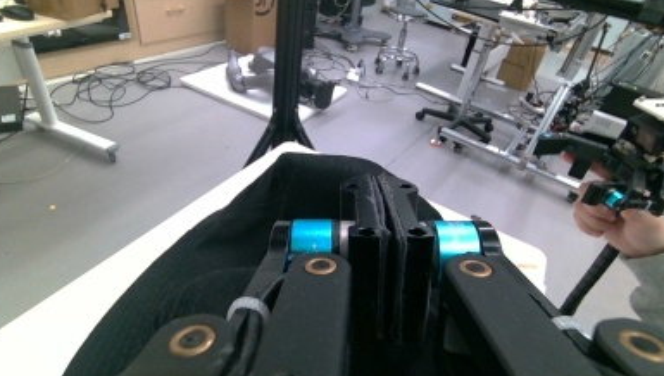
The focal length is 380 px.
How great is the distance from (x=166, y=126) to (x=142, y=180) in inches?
18.73

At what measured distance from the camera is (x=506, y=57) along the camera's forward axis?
126.23 inches

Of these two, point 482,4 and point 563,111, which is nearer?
point 482,4

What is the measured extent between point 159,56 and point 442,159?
2.151 metres

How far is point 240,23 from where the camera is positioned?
9.466ft

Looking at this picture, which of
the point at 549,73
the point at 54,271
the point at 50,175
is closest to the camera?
the point at 54,271

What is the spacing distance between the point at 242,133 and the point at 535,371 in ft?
6.930

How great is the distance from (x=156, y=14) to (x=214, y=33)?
20.83 inches

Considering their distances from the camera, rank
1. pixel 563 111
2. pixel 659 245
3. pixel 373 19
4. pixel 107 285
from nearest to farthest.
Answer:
1. pixel 659 245
2. pixel 107 285
3. pixel 563 111
4. pixel 373 19

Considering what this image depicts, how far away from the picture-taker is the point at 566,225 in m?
1.811

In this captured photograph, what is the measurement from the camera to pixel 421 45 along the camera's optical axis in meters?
3.906

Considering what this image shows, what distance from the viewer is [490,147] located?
2.125 m

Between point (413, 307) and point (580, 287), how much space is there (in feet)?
1.865

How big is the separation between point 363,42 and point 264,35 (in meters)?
1.107

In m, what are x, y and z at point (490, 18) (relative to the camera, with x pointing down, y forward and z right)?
(-0.812, 1.765, 0.757)

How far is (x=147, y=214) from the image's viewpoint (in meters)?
1.501

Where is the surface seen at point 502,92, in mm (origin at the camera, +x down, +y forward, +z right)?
(-811, 3131, 1444)

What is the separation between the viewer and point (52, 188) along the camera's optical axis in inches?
60.75

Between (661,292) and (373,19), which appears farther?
(373,19)

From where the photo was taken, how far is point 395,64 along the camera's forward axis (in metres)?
3.203

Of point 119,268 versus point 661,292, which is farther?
point 119,268

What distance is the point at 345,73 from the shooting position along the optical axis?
2.959 meters

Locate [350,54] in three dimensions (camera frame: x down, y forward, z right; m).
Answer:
(-1.202, 3.364, 0.171)
